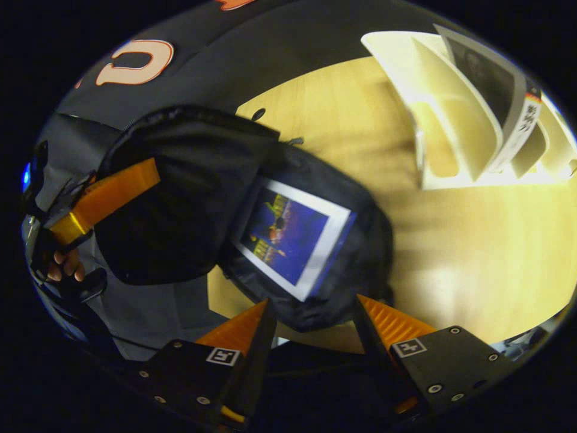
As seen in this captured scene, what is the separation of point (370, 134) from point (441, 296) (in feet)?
1.068

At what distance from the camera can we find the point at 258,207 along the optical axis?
35.6 centimetres

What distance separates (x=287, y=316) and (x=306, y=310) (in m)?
0.043

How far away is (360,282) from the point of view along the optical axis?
0.242 metres

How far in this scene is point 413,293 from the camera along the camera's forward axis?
8.37 inches

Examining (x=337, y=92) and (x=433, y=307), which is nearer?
(x=433, y=307)

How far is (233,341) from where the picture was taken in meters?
0.080

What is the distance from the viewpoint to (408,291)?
0.218 meters

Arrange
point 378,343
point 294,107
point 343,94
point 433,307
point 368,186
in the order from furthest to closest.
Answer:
point 294,107
point 343,94
point 368,186
point 433,307
point 378,343

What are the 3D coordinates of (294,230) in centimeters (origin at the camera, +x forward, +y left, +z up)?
(31.0, -0.9, -2.6)

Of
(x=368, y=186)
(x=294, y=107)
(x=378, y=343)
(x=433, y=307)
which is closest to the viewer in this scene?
(x=378, y=343)

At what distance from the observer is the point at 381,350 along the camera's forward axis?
0.063m

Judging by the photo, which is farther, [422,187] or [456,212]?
[422,187]

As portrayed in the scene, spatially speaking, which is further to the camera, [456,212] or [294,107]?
[294,107]

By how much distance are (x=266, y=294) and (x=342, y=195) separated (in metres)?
0.238

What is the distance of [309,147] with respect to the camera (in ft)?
1.250

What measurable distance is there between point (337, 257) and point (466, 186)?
232 millimetres

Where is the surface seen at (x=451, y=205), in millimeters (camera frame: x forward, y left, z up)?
(201, -228, 20)

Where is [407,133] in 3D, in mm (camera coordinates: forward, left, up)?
(258, -199, 165)

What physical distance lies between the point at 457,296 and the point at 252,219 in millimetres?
379

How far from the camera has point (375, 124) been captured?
0.297 metres

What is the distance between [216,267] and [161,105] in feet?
2.250

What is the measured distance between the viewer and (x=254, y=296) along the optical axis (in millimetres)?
342
